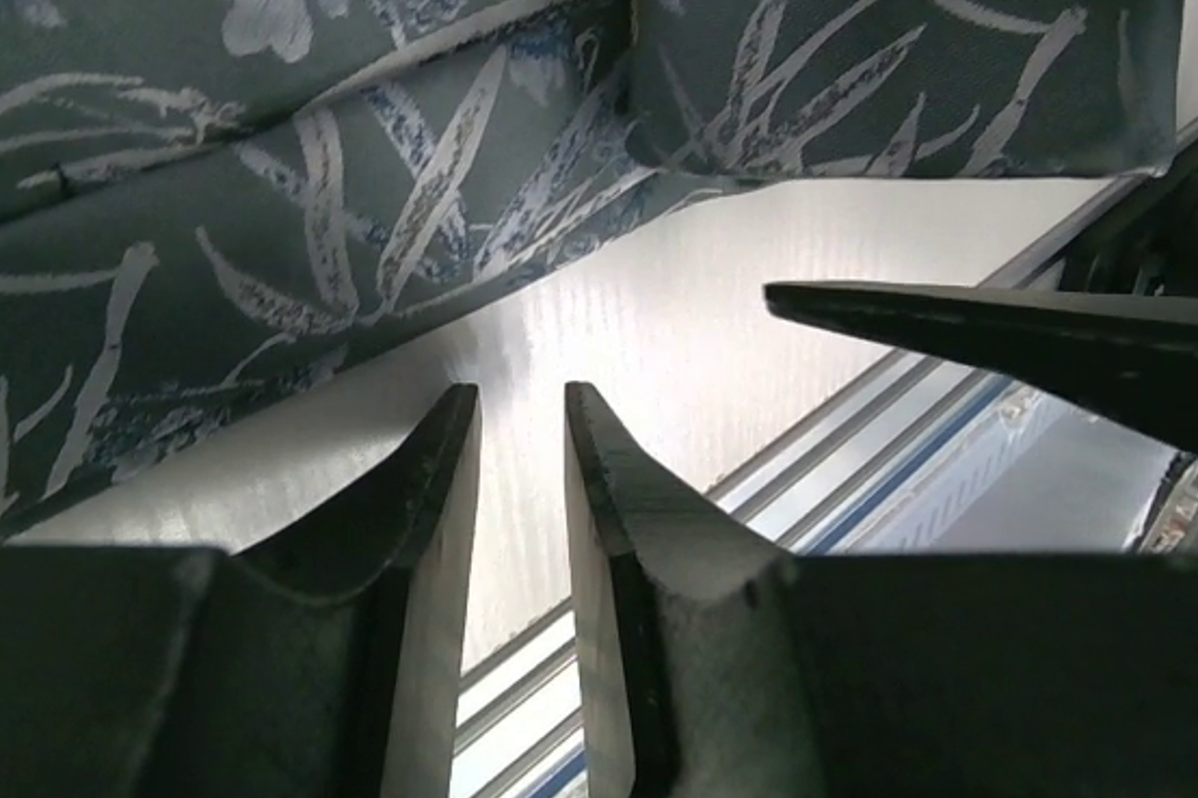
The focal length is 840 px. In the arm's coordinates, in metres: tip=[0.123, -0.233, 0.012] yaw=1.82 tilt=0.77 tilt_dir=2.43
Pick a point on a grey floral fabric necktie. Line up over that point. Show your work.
Grey floral fabric necktie: at (195, 124)
Spot straight below the gripper: (495, 380)
Error right in the picture ~ -0.048 m
Error up in the picture ~ 0.059 m
Picture right, in the arm's axes = (cos(yaw), sin(yaw)) = (cos(1.82), sin(1.82)) = (-0.247, 0.969)
Picture up, in the arm's axes = (-sin(yaw), cos(yaw)) = (-0.969, -0.247)
Move = error right * picture right + error up * picture up = -0.048 * (-0.247, 0.969) + 0.059 * (-0.969, -0.247) = (-0.045, -0.061) m
Goal = tip + move = (0.123, -0.233) + (-0.045, -0.061) = (0.078, -0.294) m
Length of the move = sqrt((-0.045)**2 + (-0.061)**2) = 0.076 m
Already lined up (within 0.02 m)? 0.076 >= 0.02, so no
